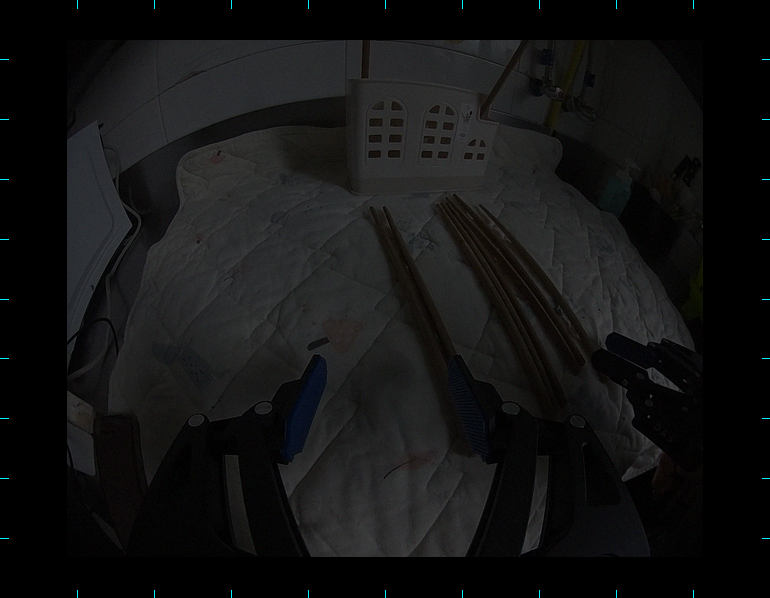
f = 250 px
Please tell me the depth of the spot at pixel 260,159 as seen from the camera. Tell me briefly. Around 11.9 inches.
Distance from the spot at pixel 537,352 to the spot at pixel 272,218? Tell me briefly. Approximately 11.2 inches.
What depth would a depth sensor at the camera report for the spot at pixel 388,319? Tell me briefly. Roughly 6.6 inches.
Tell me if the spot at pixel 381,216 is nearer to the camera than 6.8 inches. no
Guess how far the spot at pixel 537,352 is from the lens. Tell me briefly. Close to 6.0 inches.
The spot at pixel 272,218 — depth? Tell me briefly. Roughly 9.5 inches from the viewpoint.
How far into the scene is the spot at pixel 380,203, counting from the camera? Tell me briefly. Looks like 10.4 inches.
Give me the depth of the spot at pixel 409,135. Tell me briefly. 8.9 inches or so.
